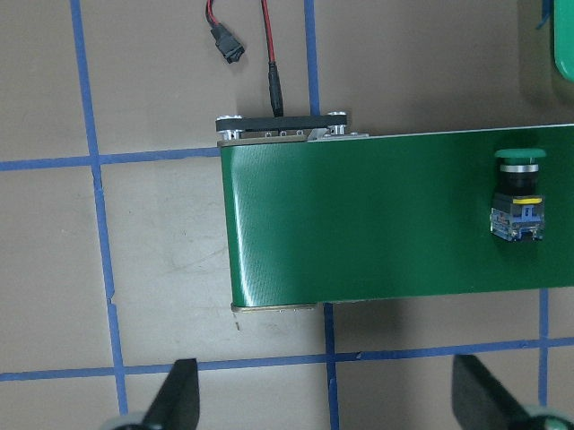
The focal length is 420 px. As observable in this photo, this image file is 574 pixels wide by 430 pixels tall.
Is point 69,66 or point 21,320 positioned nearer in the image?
point 69,66

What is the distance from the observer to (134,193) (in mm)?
448

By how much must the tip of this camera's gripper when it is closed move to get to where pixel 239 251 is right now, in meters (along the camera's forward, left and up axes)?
(0.223, 0.059, 0.025)

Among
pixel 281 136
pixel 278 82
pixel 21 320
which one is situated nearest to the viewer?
pixel 281 136

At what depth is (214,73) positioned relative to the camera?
0.43 metres

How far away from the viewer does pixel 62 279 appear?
459 mm

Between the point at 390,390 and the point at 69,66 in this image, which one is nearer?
the point at 69,66

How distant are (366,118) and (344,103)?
2.8 cm

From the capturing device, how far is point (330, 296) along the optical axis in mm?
385

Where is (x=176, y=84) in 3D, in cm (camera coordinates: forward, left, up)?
(43.4, 11.8, 13.8)

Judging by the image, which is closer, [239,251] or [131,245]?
[239,251]

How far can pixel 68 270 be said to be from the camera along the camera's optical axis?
457mm

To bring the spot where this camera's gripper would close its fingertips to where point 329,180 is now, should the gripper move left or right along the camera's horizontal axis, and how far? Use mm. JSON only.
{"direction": "right", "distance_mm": 24}

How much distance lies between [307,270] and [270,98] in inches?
7.28

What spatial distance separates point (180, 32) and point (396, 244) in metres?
0.30

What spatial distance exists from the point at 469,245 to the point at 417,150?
101 mm

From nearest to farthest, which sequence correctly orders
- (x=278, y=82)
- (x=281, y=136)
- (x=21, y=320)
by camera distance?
(x=281, y=136) → (x=278, y=82) → (x=21, y=320)

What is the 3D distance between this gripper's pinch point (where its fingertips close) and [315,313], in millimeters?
307

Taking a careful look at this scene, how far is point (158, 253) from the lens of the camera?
45.5 centimetres

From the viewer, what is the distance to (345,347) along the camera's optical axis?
46.7cm

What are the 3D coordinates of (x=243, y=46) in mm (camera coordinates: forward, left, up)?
(429, 47, 176)

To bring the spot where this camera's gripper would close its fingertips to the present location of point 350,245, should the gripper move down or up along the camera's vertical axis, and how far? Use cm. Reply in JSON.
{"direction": "up", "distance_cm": 3.0}

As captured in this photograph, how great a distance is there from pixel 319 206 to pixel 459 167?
0.430 ft

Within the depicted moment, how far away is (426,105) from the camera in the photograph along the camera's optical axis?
437 millimetres

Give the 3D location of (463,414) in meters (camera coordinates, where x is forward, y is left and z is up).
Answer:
(0.135, -0.057, -0.065)

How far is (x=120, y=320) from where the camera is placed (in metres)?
0.46

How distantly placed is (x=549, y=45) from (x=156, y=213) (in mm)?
449
